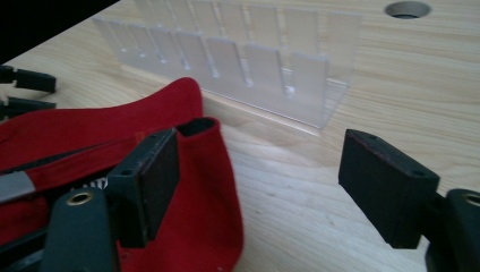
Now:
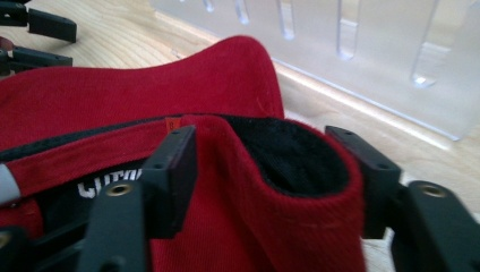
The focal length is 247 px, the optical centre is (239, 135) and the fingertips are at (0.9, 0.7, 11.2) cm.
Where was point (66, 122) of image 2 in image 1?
[60, 146]
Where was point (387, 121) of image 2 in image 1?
[283, 123]
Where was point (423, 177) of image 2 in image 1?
[302, 152]
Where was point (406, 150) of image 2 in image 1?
[293, 138]
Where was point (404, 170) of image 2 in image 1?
[292, 149]
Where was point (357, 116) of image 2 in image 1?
[265, 122]
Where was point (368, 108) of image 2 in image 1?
[271, 116]
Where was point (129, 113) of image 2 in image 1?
[107, 136]
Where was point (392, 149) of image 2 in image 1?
[285, 138]
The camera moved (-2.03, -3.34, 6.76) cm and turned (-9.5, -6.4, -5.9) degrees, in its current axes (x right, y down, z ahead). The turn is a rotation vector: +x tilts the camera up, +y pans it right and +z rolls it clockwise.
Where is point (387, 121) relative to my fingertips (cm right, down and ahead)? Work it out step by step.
In image 1: (283, 123)
Lens distortion: small
With the camera's turn undone = (283, 123) rotated by (9.5, 6.4, 5.9) degrees = (317, 87)
Parallax in x = 317 − 387 = -70 px
Pixels from centre = 317 − 239 = 78 px
Depth = (focal length × move right − pixels from centre × move ahead) / parallax = (247 × (-2.03) − 78 × 6.76) / (-70) = (-501.41 − 527.28) / (-70) = -1028.69 / (-70) = 14.7 cm
Right of the camera = (x − centre x) × depth / focal length = (387 − 239) × 14.7 / 247 = 8.8 cm
Down from the camera = (y − centre y) × depth / focal length = (121 − 135) × 14.7 / 247 = -0.8 cm
From the fingertips = (right, down, depth) − fingertips = (8.8, -0.8, 14.7) − (0.9, 0.7, 11.2) = (7.9, -1.5, 3.5) cm
Between the fingers? no
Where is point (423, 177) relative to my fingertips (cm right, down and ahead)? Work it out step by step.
In image 1: (302, 152)
Lens distortion: small
With the camera's turn undone = (302, 152) rotated by (9.5, 6.4, 5.9) degrees = (332, 119)
Parallax in x = 332 − 423 = -91 px
Pixels from centre = 332 − 239 = 93 px
Depth = (focal length × move right − pixels from centre × move ahead) / parallax = (247 × (-2.03) − 93 × 6.76) / (-91) = (-501.41 − 628.68) / (-91) = -1130.09 / (-91) = 12.4 cm
Right of the camera ≈ 9.4 cm
Down from the camera ≈ 2.1 cm
From the fingertips = (right, down, depth) − fingertips = (9.4, 2.1, 12.4) − (0.9, 0.7, 11.2) = (8.5, 1.4, 1.2) cm
Between the fingers? no
